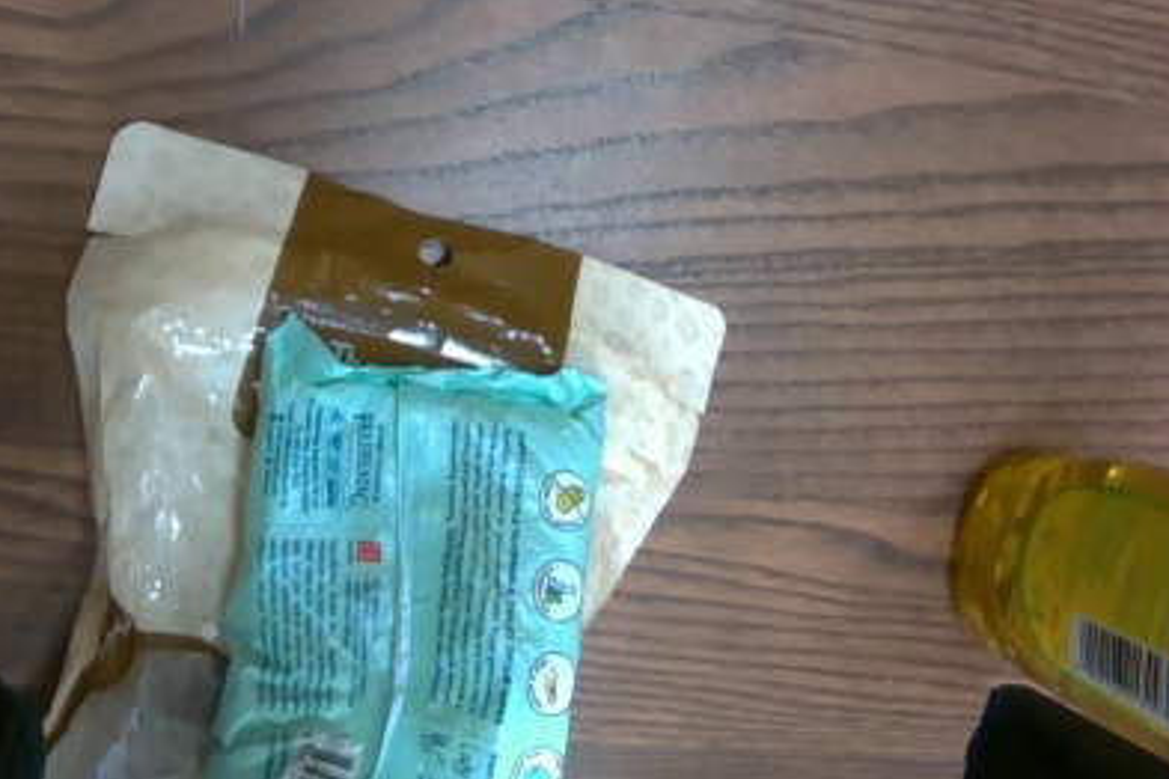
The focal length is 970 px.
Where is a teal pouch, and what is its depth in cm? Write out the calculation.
Location: (417, 509)
Edge pixels: (228, 616), (579, 660)
Size in pixels = √((579 − 228)² + (660 − 616)²) = 354 px
True size ≈ 7.4 cm
Depth = focal length × true size / size in pixels = 970 × 7.4 / 354 = 20.3 cm
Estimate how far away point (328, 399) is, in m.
0.200
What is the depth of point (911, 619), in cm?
27.5
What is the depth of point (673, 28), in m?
0.239
